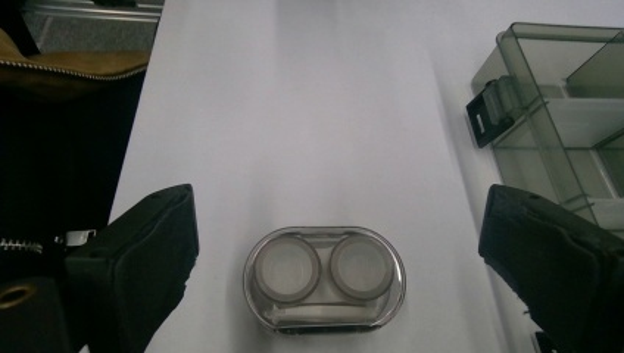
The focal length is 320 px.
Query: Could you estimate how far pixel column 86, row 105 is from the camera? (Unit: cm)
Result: roughly 24.8 centimeters
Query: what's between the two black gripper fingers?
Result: a small see-through oval case is between the gripper fingers.
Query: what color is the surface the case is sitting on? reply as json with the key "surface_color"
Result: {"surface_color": "white"}
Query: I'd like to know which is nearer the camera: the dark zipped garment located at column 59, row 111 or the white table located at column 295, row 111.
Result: the white table
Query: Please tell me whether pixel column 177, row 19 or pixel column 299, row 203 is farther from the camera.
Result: pixel column 177, row 19
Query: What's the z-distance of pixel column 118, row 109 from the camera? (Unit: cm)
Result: roughly 25.4 centimeters
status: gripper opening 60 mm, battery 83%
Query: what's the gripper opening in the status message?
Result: the gripper opening is 60 mm.
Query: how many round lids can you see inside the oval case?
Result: there are two round lids in the oval case.
